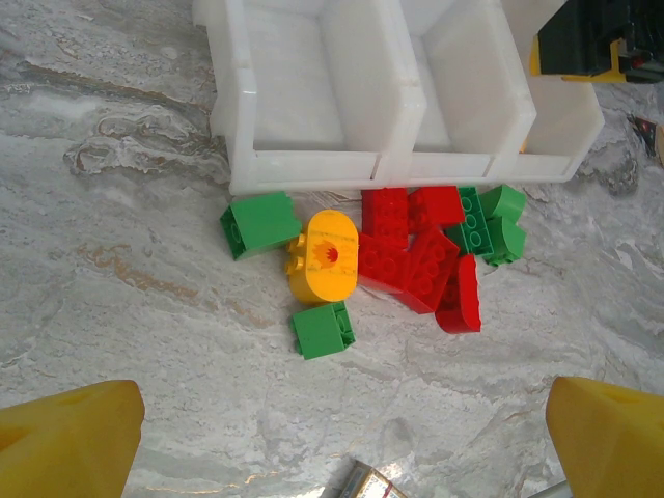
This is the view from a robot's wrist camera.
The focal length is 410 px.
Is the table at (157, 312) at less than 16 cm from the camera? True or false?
false
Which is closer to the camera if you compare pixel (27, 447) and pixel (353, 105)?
pixel (27, 447)
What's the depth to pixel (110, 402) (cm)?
about 8.2 cm
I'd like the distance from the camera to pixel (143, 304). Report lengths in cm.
about 24.2 cm
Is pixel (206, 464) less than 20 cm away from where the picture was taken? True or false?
false
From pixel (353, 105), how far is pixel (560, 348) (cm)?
about 31.1 cm
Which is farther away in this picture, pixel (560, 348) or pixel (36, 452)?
pixel (560, 348)
